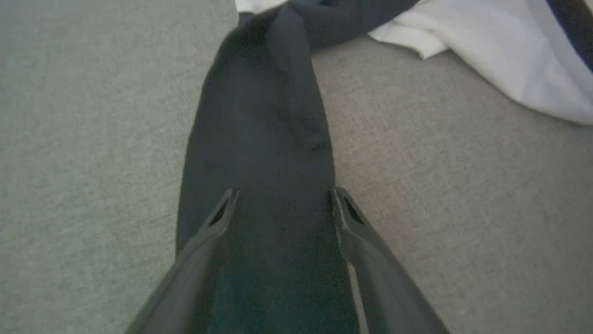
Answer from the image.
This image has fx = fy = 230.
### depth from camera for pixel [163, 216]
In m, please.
0.111 m from the camera.

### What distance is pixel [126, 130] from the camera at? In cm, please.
I'd estimate 12.9 cm.

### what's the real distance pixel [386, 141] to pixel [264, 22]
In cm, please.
About 10.3 cm, straight-line.

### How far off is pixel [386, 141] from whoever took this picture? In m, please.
Around 0.134 m.

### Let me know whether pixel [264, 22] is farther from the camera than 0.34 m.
nope

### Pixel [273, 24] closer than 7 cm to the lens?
nope

